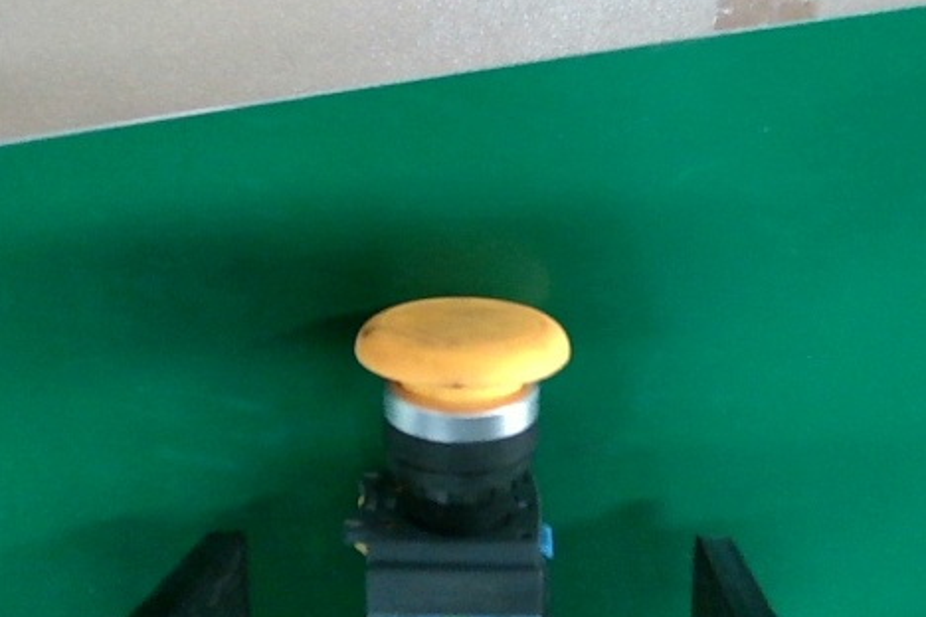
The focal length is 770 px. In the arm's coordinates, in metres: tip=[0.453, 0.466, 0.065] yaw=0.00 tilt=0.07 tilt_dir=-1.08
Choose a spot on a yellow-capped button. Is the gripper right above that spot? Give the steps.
Yellow-capped button: pixel (458, 483)
Where the gripper would land: (477, 556)
Gap right in the picture ≈ -0.002 m
Gap up in the picture ≈ 0.029 m
Picture right, in the arm's axes = (cos(yaw), sin(yaw)) = (cos(0.00), sin(0.00)) = (1.000, 0.000)
Picture up, in the arm's axes = (-sin(yaw), cos(yaw)) = (0.000, 1.000)
Move = gap right * picture right + gap up * picture up = -0.002 * (1.000, 0.000) + 0.029 * (0.000, 1.000) = (-0.002, 0.029) m
Goal = tip + move = (0.453, 0.466) + (-0.002, 0.029) = (0.451, 0.495) m
Length of the move = sqrt((-0.002)^2 + 0.029^2) = 0.029 m
Lined up (within 0.02 m)? 0.029 >= 0.02, so no
